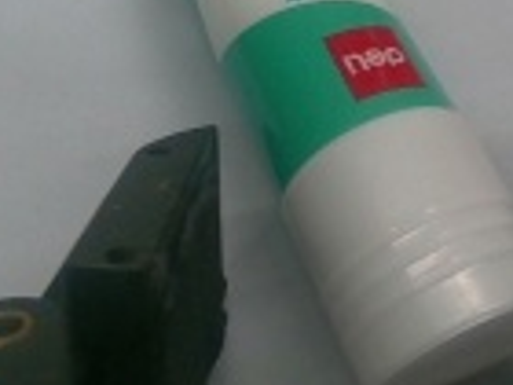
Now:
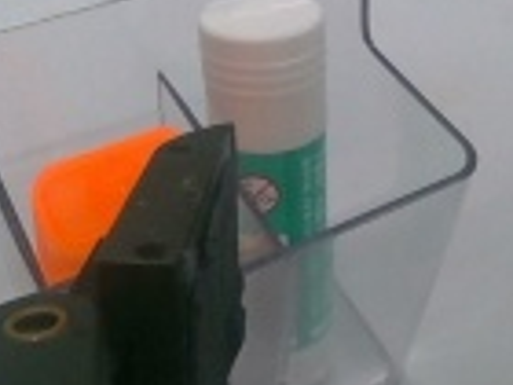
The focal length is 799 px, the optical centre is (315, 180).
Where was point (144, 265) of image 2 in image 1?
on the gripper
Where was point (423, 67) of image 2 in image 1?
out of view
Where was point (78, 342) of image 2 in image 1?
on the gripper
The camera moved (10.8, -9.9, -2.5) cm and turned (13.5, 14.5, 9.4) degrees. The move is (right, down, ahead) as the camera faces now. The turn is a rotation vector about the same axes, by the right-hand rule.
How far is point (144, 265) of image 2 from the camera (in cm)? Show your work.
In image 1: it moves with the camera, so can't triangulate
Estimated depth ~ 7.3 cm
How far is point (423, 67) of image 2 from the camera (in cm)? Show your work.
In image 1: out of view, so can't triangulate
Estimated depth ~ 31.1 cm
